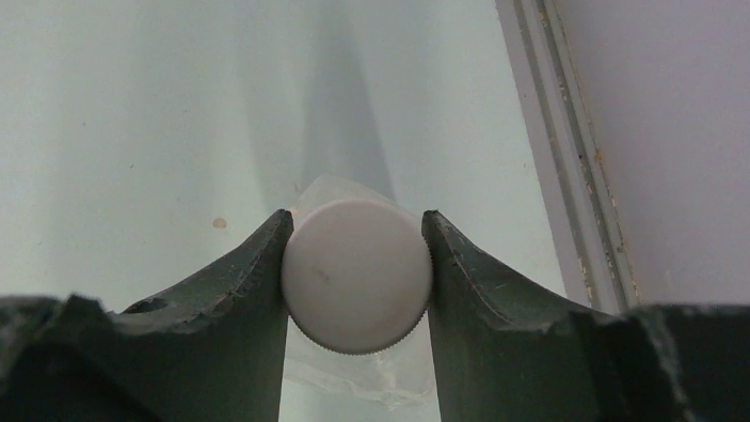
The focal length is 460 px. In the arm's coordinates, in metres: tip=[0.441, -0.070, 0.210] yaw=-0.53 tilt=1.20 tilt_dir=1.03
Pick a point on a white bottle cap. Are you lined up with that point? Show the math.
White bottle cap: at (356, 278)
Going straight down, the gripper lands at: (357, 221)
Offset right in the picture ≈ -0.001 m
Offset up in the picture ≈ -0.020 m
Picture right, in the arm's axes = (cos(yaw), sin(yaw)) = (cos(-0.53), sin(-0.53)) = (0.863, -0.506)
Picture up, in the arm's axes = (-sin(yaw), cos(yaw)) = (0.506, 0.863)
Move = offset right × picture right + offset up × picture up = -0.001 × (0.863, -0.506) + (-0.020) × (0.506, 0.863) = (-0.011, -0.017) m
Target = tip + move = (0.441, -0.070) + (-0.011, -0.017) = (0.430, -0.087) m
Length of the move = √((-0.011)² + (-0.017)²) = 0.02025 m
Lined up (within 0.02 m)? 0.02025 ≥ 0.02, so no
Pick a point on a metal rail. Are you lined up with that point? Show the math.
Metal rail: at (555, 123)
Going straight down, the gripper lands at: (357, 221)
Offset right in the picture ≈ 0.179 m
Offset up in the picture ≈ 0.132 m
Picture right, in the arm's axes = (cos(yaw), sin(yaw)) = (cos(-0.53), sin(-0.53)) = (0.863, -0.506)
Picture up, in the arm's axes = (-sin(yaw), cos(yaw)) = (0.506, 0.863)
Move = offset right × picture right + offset up × picture up = 0.179 × (0.863, -0.506) + 0.132 × (0.506, 0.863) = (0.221, 0.023) m
Target = tip + move = (0.441, -0.070) + (0.221, 0.023) = (0.662, -0.047) m
Length of the move = √(0.221² + 0.023²) = 0.222 m
Lined up (within 0.02 m)? 0.222 ≥ 0.02, so no
